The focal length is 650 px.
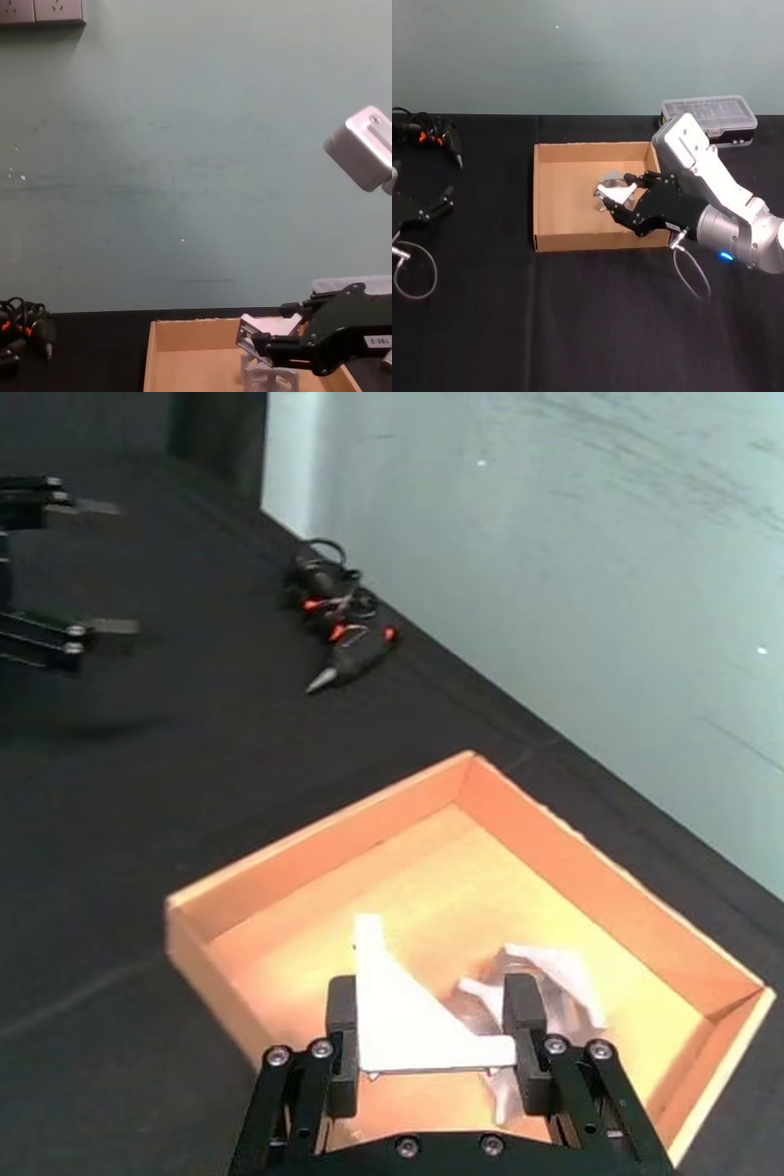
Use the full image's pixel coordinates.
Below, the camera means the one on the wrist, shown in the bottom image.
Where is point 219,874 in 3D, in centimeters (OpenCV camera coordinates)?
(-7.4, 3.9, 27.7)

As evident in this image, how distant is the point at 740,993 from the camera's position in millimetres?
319

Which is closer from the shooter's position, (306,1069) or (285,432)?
(306,1069)

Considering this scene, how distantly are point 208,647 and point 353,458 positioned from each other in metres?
0.63

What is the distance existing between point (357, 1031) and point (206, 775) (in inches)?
10.23

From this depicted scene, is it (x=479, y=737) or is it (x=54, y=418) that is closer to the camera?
(x=479, y=737)

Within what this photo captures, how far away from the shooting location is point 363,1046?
14.4 centimetres

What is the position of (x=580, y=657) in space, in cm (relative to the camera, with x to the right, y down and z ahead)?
(22.9, -15.4, 78.3)

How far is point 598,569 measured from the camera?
730 millimetres

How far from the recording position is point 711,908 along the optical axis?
401mm

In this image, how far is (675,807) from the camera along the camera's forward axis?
29.59 inches

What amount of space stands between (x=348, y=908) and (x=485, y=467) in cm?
67.0

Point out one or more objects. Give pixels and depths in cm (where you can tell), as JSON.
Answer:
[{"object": "box floor", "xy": [353, 916]}, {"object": "angle iron", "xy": [410, 1026], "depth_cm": 14.7}]

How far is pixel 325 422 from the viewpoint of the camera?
38.62 inches

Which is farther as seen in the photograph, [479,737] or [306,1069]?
[479,737]

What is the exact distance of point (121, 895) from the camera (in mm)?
303

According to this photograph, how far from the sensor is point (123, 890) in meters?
0.30

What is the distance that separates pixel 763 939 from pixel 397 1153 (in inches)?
14.35
